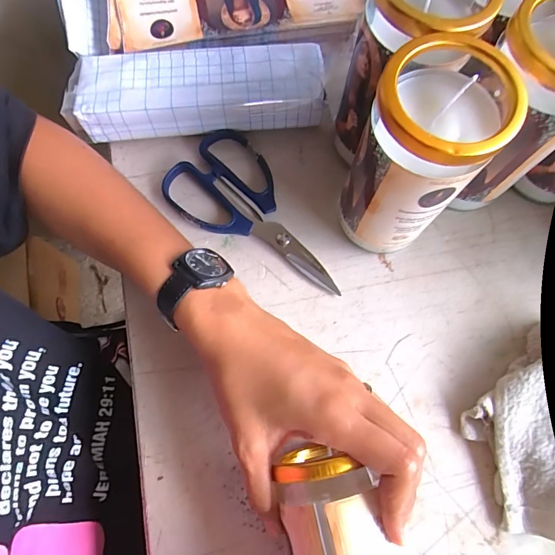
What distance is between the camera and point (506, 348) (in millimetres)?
290

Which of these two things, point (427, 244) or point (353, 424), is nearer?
point (353, 424)

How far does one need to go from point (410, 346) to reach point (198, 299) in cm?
16.4

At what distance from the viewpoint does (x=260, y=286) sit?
303 millimetres

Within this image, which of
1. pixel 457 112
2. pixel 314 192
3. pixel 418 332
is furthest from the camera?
pixel 314 192

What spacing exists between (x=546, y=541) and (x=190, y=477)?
0.239m

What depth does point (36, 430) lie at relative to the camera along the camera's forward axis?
0.252 m

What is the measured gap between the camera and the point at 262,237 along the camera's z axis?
0.308 meters

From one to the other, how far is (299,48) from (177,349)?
269 millimetres

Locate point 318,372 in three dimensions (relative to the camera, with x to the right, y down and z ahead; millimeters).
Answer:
(23, 53, 213)

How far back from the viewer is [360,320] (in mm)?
296

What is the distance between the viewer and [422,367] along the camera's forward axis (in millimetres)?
285

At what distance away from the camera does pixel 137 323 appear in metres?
0.289

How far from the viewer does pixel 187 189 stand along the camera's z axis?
1.062 feet

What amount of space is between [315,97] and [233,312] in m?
0.191

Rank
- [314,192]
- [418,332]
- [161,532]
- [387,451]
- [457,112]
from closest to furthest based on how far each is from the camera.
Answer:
[387,451] < [457,112] < [161,532] < [418,332] < [314,192]

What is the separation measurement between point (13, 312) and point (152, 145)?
0.571ft

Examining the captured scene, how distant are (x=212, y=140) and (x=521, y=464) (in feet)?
1.113

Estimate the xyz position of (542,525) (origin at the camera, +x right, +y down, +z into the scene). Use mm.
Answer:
(172, 161, 249)

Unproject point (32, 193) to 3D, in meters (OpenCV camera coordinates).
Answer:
(-0.168, -0.058, 0.263)

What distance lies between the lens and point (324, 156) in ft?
1.105

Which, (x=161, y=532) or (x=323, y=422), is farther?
(x=161, y=532)

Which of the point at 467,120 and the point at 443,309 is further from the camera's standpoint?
the point at 443,309
